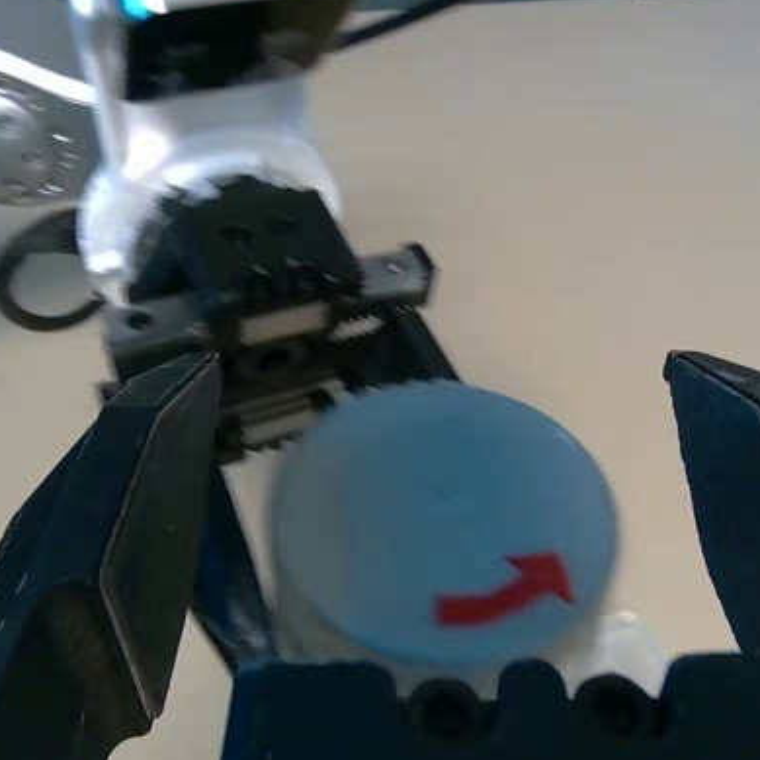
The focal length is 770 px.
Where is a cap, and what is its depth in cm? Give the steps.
Position in the image: (444, 518)
Edges: (272, 498), (618, 550)
Size in the image = √((618 − 272)² + (550 − 498)²) = 350 px
Actual size ≈ 5.0 cm
Distance from the camera = focal length × actual size / size in the image = 770 × 5.0 / 350 = 11.0 cm
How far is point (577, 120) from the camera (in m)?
0.61
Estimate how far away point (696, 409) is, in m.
0.11
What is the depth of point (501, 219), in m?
0.50
